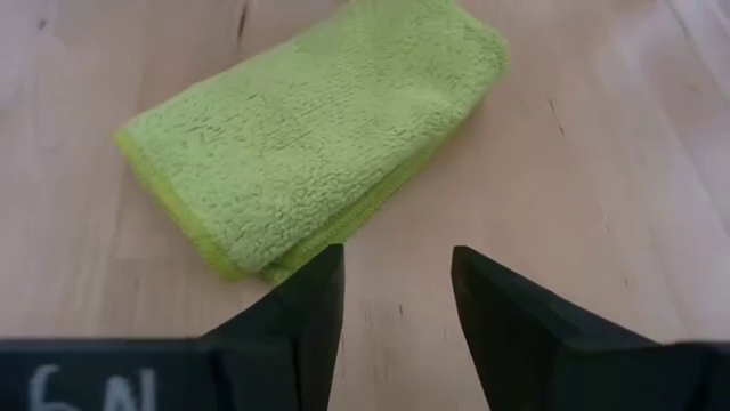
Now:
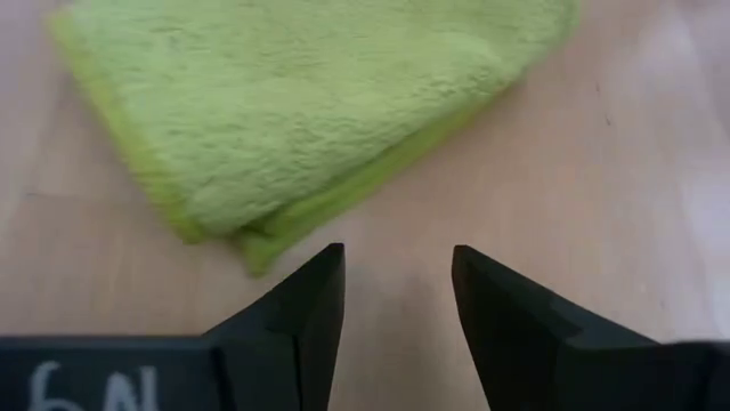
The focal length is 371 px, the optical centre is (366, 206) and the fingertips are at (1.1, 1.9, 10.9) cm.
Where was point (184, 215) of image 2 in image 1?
[226, 262]
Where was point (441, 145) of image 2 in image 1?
[420, 174]
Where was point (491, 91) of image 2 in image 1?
[447, 129]
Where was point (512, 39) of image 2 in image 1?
[457, 86]
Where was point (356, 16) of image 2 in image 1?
[331, 89]
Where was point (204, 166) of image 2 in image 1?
[236, 225]
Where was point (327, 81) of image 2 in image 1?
[315, 146]
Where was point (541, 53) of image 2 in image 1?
[485, 90]
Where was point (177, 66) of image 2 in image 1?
[206, 155]
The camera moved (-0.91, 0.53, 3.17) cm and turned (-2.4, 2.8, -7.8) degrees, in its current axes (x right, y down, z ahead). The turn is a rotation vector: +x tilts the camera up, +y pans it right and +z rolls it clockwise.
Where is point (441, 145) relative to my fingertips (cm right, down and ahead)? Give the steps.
Same point in image 1: (420, 174)
Lens distortion: small
With the camera's turn undone = (420, 174) rotated by (2.4, -2.8, 7.8) degrees = (407, 165)
Parallax in x = 407 - 441 = -34 px
Pixels from centre = 407 - 366 = 41 px
Depth = (focal length * move right - pixels from centre * move ahead) / parallax = (371 * (-0.91) - 41 * 3.17) / (-34) = (-337.61 - 129.97) / (-34) = -467.58 / (-34) = 13.8 cm
Right of the camera = (x - centre x) * depth / focal length = (441 - 366) * 13.8 / 371 = 2.8 cm
Down from the camera = (y - centre y) * depth / focal length = (145 - 206) * 13.8 / 371 = -2.3 cm
Offset = (right, down, depth) - fingertips = (2.8, -2.3, 13.8) - (1.1, 1.9, 10.9) = (1.7, -4.2, 2.9) cm
Between the fingers? no
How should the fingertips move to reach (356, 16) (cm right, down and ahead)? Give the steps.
Same point in image 1: (331, 89)
Lens distortion: small
With the camera's turn undone = (331, 89) rotated by (2.4, -2.8, 7.8) degrees = (330, 66)
Parallax in y = 66 - 16 = 50 px
Pixels from centre = 66 - 206 = -140 px
Depth = (focal length * move down - pixels from centre * move ahead) / parallax = (371 * 0.53 - (-140) * 3.17) / 50 = (196.63 - (-443.8)) / 50 = 640.43 / 50 = 12.8 cm
Right of the camera = (x - centre x) * depth / focal length = (356 - 366) * 12.8 / 371 = -0.3 cm
Down from the camera = (y - centre y) * depth / focal length = (16 - 206) * 12.8 / 371 = -6.6 cm
Offset = (right, down, depth) - fingertips = (-0.3, -6.6, 12.8) - (1.1, 1.9, 10.9) = (-1.4, -8.5, 1.9) cm
Between the fingers? no
